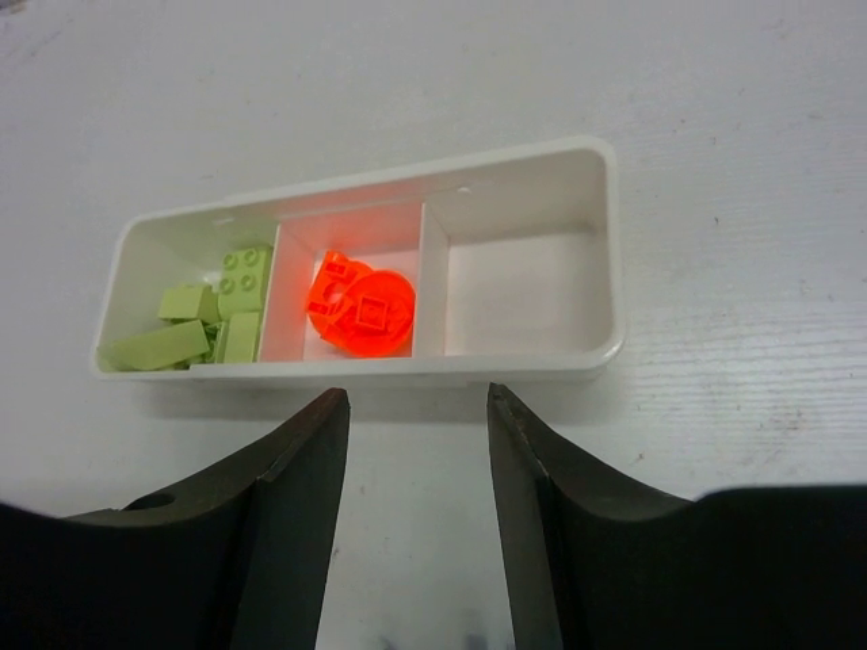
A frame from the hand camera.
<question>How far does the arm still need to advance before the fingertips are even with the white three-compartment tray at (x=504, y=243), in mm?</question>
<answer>Along the tool axis, the white three-compartment tray at (x=504, y=243) sits beyond the tool tip by 135 millimetres.</answer>
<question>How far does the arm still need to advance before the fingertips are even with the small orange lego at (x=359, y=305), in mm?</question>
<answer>Along the tool axis, the small orange lego at (x=359, y=305) sits beyond the tool tip by 102 millimetres.</answer>
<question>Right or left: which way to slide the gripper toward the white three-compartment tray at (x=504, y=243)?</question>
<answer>Compared with the jaws, the white three-compartment tray at (x=504, y=243) is off to the right.</answer>
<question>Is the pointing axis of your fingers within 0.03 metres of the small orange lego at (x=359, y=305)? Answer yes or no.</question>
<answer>No</answer>
